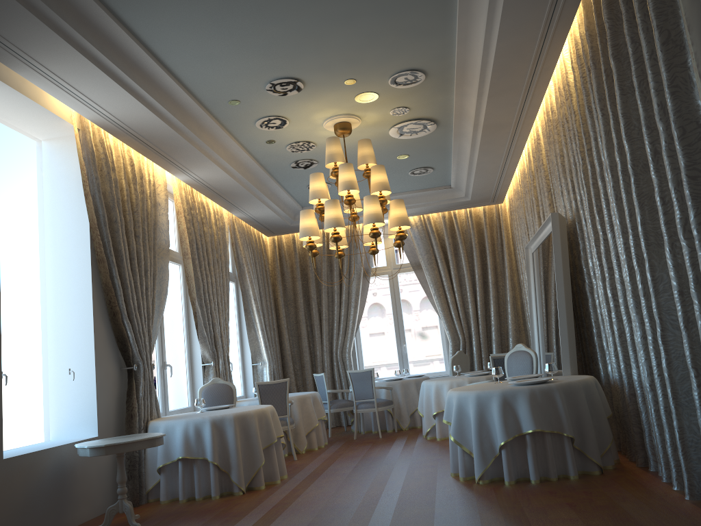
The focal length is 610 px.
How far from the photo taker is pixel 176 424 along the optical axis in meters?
6.44

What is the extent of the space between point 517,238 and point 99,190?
25.1 feet

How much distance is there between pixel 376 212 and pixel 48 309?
12.3 feet

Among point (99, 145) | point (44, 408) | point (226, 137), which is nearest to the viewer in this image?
point (44, 408)

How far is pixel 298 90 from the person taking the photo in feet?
22.5

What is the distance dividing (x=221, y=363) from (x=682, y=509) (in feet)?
21.8

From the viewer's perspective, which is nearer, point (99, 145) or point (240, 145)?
point (99, 145)

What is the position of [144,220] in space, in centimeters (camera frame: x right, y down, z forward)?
(-256, -52, 756)

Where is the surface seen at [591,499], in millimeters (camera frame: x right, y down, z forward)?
(1830, 1798, 4616)

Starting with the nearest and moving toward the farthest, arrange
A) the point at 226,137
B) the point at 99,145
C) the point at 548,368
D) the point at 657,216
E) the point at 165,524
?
the point at 657,216 < the point at 165,524 < the point at 548,368 < the point at 99,145 < the point at 226,137

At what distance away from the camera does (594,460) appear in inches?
213

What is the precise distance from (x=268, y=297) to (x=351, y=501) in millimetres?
7097

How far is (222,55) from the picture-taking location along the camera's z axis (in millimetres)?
5955

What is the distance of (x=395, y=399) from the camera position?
34.5 feet

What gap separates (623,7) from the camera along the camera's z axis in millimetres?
4496

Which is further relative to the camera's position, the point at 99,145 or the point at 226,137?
the point at 226,137

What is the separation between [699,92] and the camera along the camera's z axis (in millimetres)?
3615

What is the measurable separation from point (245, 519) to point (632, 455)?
144 inches

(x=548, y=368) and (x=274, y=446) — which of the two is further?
(x=274, y=446)

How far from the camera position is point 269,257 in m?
13.1

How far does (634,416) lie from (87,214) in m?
5.90

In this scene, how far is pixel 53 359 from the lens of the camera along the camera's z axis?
6.43 metres

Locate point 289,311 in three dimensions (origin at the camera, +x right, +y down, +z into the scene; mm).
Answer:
(-1285, 1023, 12873)
